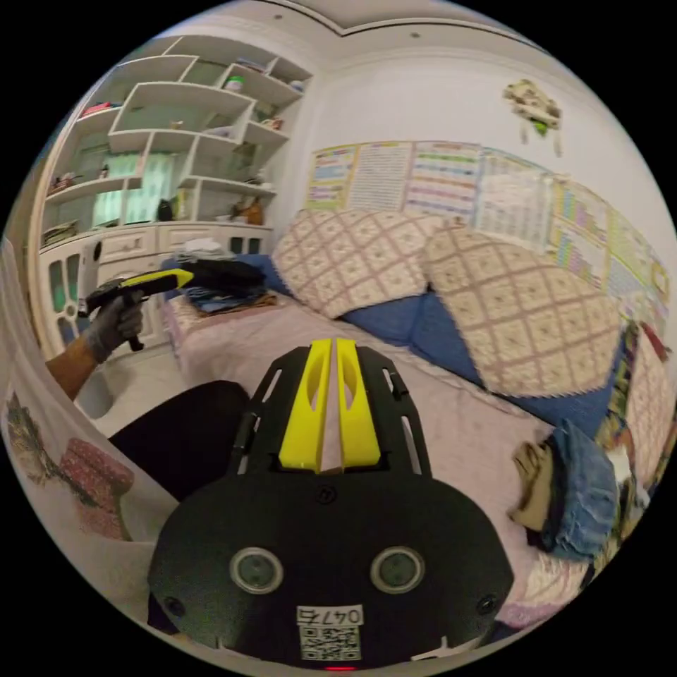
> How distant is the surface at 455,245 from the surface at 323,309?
29.5 inches
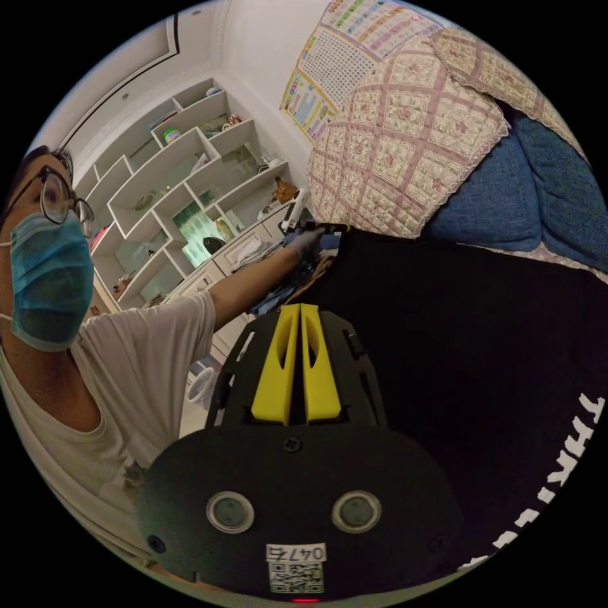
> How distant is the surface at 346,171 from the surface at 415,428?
32.4 inches
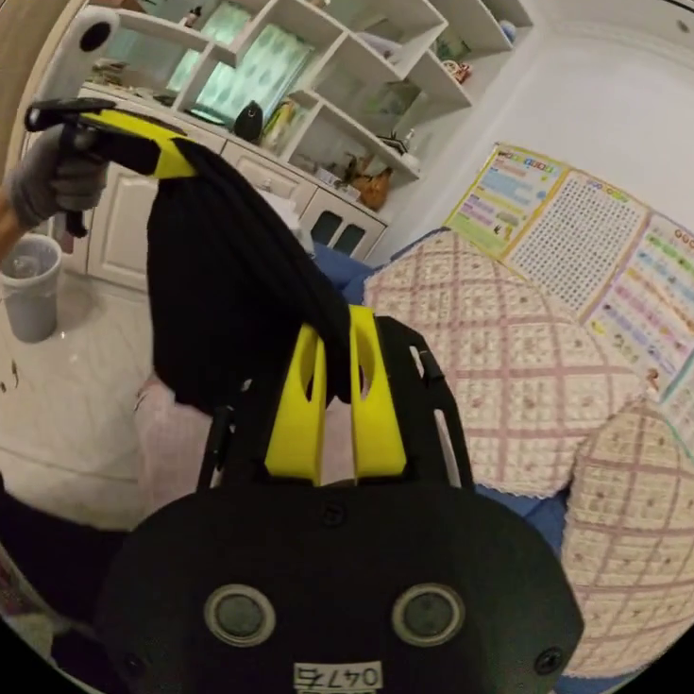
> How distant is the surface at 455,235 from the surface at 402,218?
21.6 inches
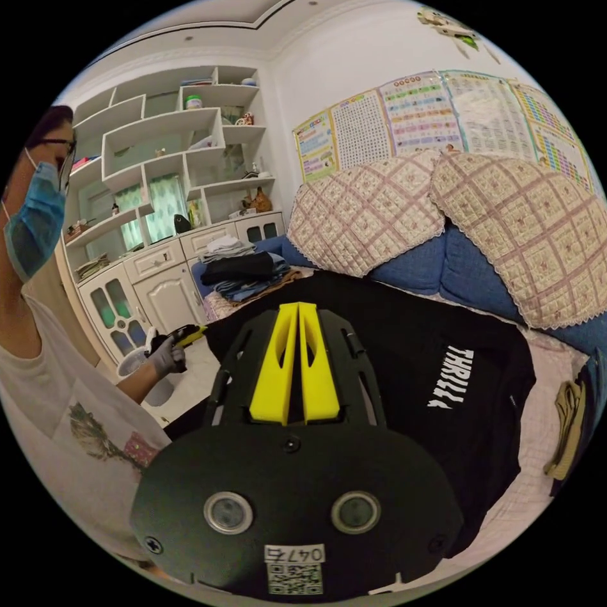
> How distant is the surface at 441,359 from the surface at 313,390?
20.2 inches
